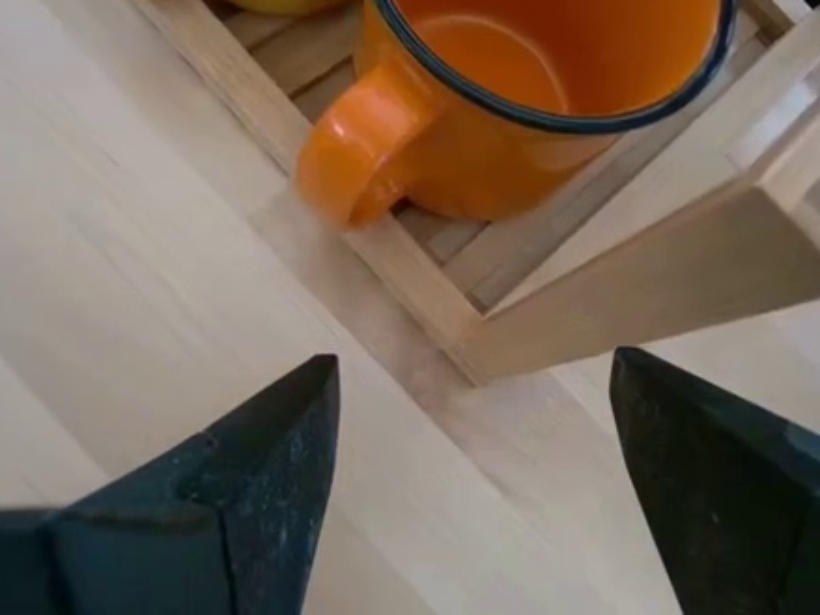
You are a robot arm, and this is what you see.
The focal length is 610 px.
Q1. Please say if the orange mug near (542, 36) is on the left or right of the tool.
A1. Right

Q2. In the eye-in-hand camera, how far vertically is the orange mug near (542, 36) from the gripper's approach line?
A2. Up: 0.062 metres

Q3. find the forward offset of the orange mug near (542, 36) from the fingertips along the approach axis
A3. ~0.172 metres

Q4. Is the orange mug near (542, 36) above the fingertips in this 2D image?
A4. Yes

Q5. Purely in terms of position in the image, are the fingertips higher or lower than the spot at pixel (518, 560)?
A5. Higher

